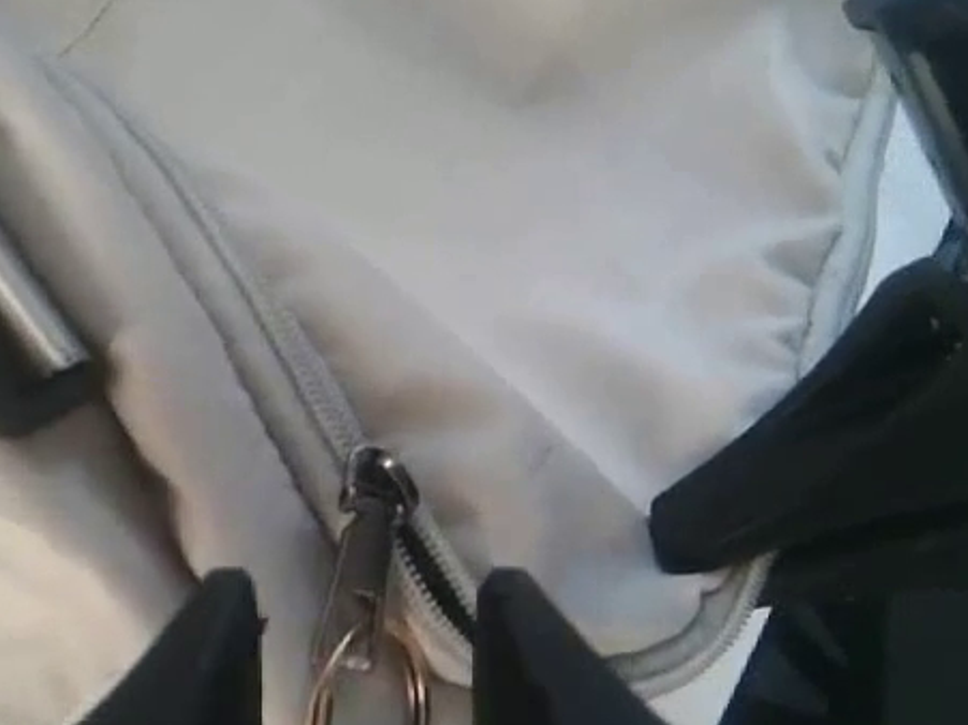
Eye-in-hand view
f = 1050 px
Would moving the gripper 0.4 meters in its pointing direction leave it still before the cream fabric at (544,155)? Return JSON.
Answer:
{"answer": false}
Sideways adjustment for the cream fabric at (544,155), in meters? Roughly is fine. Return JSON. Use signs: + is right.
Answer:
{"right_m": 0.06}
